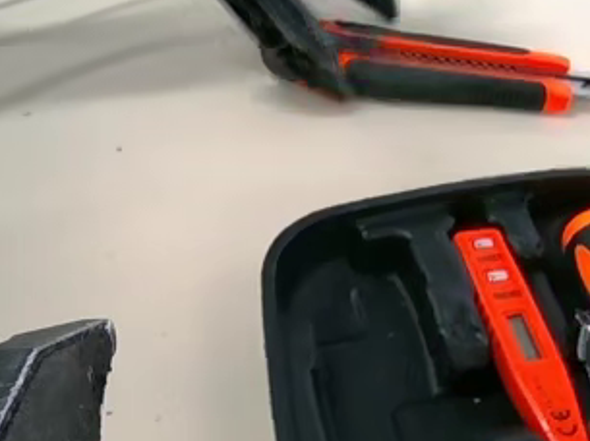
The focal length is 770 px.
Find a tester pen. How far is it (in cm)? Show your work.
Location: (529, 378)
Opposite edges: (507, 394), (568, 364)
Span in the image = √((568 − 507)² + (394 − 364)²) = 68 px
Real span ≈ 1.9 cm
Depth = focal length × real span / span in the image = 770 × 1.9 / 68 = 21.5 cm
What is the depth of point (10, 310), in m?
0.259
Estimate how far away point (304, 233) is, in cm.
23.5
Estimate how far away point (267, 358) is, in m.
0.212
